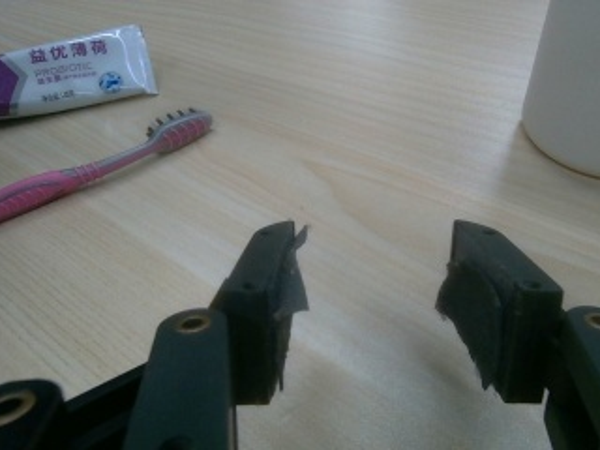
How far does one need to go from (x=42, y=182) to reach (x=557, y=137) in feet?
0.70

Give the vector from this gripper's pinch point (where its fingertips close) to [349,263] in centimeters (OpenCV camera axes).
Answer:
(-0.1, 0.7, 3.2)

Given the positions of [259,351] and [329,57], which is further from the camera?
[329,57]

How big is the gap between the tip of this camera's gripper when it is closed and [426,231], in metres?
0.05

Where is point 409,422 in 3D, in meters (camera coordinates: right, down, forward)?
(0.029, 0.053, 0.106)

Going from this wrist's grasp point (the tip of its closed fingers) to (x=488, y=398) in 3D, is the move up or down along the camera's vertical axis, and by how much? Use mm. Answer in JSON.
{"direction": "down", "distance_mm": 41}

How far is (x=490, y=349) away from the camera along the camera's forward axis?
0.07m

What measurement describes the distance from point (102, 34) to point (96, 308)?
0.17 meters

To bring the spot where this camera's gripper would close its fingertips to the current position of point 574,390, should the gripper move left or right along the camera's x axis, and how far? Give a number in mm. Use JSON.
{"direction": "right", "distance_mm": 25}

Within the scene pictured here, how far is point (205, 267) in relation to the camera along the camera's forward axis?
15.2 centimetres

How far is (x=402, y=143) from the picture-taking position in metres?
0.18

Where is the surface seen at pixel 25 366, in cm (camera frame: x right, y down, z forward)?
(-8.6, 4.5, 13.6)

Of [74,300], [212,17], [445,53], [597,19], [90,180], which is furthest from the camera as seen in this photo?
[212,17]

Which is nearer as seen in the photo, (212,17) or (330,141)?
(330,141)

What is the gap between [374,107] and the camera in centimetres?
20.5

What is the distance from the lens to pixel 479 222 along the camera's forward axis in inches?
5.76

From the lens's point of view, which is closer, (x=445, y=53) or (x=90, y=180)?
(x=90, y=180)

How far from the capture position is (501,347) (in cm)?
7.2

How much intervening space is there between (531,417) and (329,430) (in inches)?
2.11

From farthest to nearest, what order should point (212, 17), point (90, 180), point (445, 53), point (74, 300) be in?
point (212, 17), point (445, 53), point (90, 180), point (74, 300)

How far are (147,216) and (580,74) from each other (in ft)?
0.56

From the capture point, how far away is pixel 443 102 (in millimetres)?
200

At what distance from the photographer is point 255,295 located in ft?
0.23

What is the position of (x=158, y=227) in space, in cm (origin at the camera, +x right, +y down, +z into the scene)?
(-5.6, 0.1, 16.9)

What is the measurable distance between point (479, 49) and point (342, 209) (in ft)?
0.49

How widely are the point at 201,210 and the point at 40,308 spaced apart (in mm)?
65

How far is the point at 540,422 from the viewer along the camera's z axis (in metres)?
0.10
